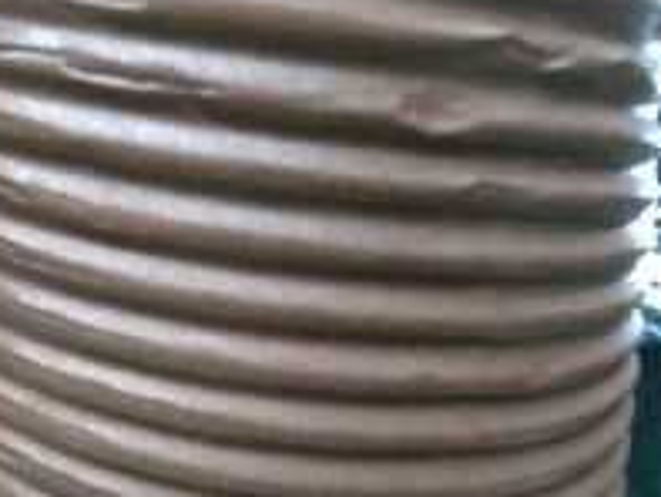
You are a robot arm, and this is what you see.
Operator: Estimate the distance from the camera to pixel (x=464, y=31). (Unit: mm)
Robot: 47mm.
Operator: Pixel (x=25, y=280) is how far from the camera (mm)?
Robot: 47mm.
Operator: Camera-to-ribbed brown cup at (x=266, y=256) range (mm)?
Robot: 47mm.
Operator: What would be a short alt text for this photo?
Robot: Close-up of a brown, ribbed, curved surface
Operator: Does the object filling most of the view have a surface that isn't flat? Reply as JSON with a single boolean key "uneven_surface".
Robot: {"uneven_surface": true}
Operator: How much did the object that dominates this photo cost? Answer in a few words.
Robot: Can't tell from the photo
